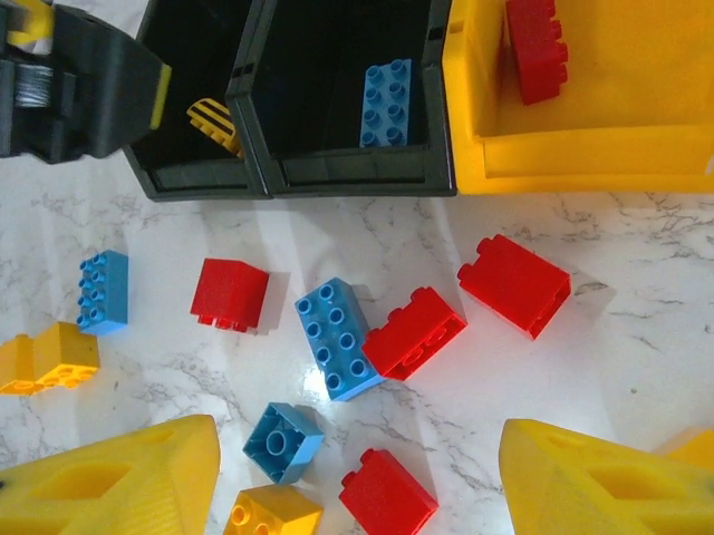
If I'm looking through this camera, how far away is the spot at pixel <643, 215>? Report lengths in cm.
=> Around 21.3 centimetres
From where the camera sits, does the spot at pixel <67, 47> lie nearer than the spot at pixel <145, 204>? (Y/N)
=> Y
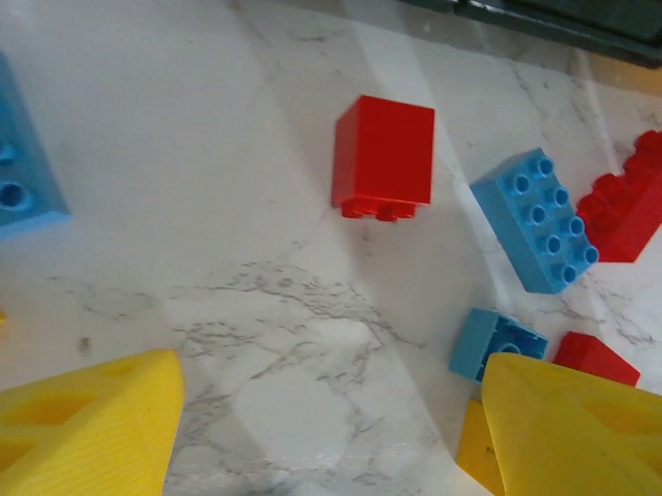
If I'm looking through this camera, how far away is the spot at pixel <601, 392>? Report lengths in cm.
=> Around 7.1 centimetres
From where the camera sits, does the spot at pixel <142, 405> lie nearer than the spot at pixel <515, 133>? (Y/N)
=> Y
